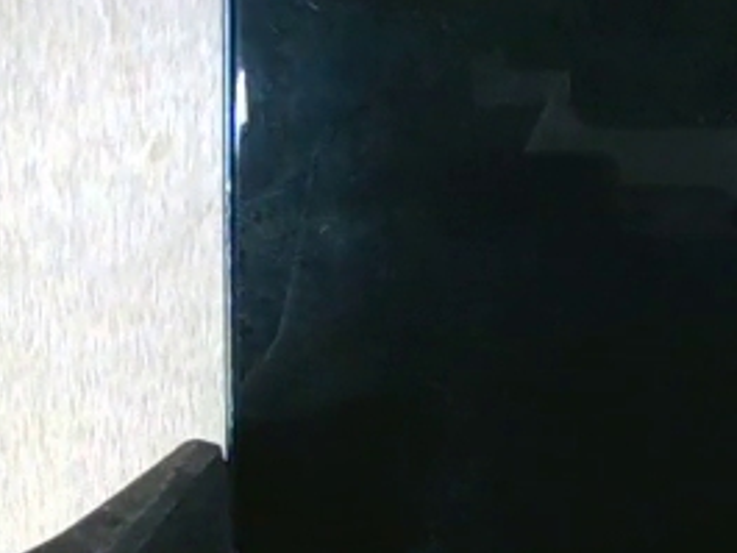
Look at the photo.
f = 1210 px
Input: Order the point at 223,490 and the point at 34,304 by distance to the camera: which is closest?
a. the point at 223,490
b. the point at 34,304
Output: a. the point at 223,490
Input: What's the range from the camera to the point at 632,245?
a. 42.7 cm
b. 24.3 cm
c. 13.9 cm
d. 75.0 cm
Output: c. 13.9 cm
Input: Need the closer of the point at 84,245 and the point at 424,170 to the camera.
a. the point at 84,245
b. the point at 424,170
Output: b. the point at 424,170
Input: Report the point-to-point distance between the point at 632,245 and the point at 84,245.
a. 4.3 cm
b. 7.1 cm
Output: b. 7.1 cm
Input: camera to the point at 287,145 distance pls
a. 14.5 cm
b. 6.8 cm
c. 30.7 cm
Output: a. 14.5 cm
